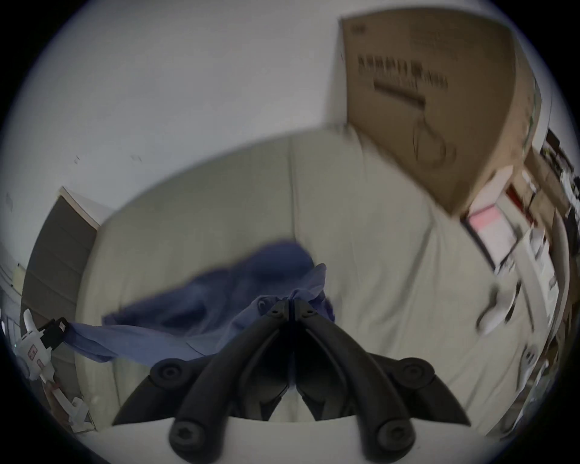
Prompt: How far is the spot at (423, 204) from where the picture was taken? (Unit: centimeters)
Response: 31.9

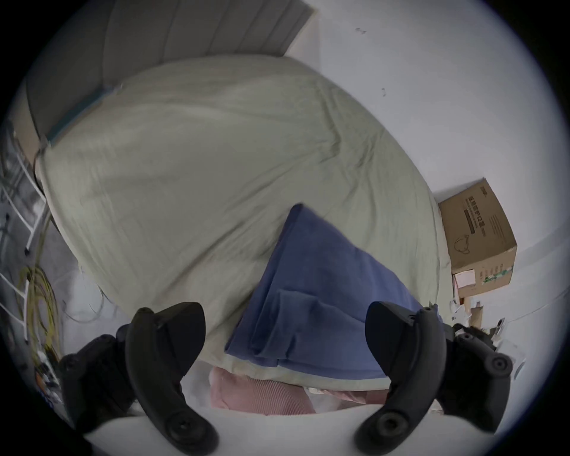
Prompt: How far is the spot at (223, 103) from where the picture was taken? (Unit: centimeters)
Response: 21.4

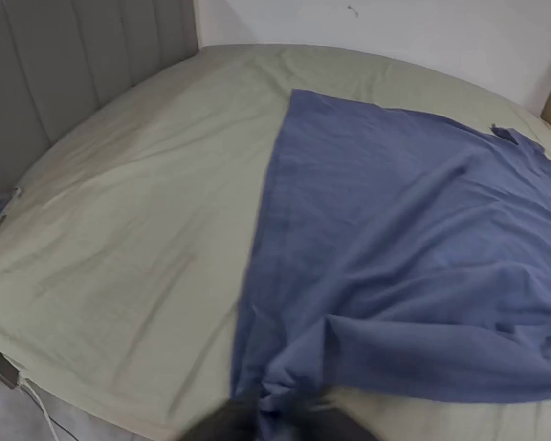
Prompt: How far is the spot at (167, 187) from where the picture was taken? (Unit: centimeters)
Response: 28.9

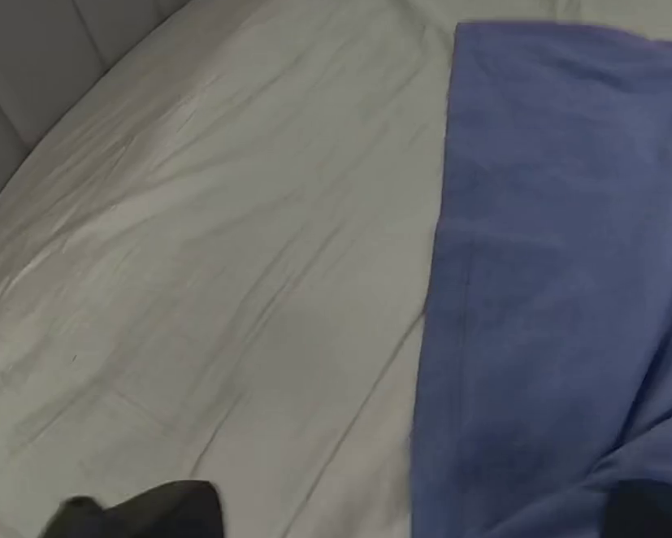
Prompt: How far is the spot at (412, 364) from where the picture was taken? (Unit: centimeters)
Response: 19.6

